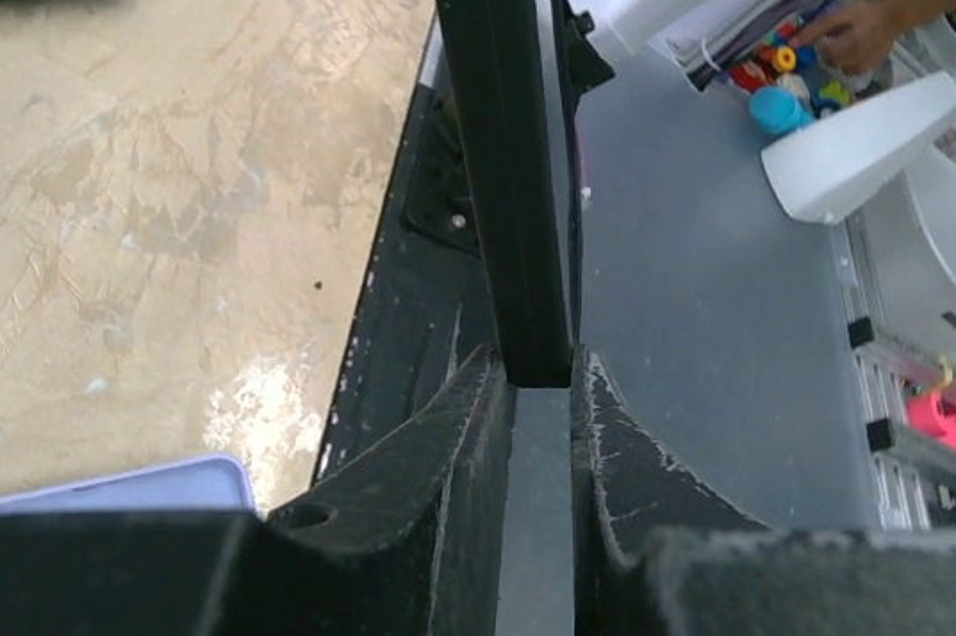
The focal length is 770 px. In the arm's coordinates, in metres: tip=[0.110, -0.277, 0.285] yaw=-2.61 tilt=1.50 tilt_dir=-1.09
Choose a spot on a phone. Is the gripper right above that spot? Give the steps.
Phone: at (489, 70)
Going straight down, the gripper lands at: (184, 604)
Gap right in the image ≈ -0.041 m (measured parallel to the ground, though from here the point appears right of the landing spot)
Gap up in the image ≈ 0.010 m
Image right, in the arm's axes = (cos(yaw), sin(yaw)) = (cos(-2.61), sin(-2.61)) = (-0.862, -0.507)
Image up, in the arm's axes = (-sin(yaw), cos(yaw)) = (0.507, -0.862)
Move = gap right * image right + gap up * image up = -0.041 * (-0.862, -0.507) + 0.010 * (0.507, -0.862) = (0.040, 0.012) m
Goal = tip + move = (0.110, -0.277) + (0.040, 0.012) = (0.150, -0.265) m
Distance to move = sqrt(0.040^2 + 0.012^2) = 0.042 m
Lined up (within 0.02 m)? 0.042 >= 0.02, so no
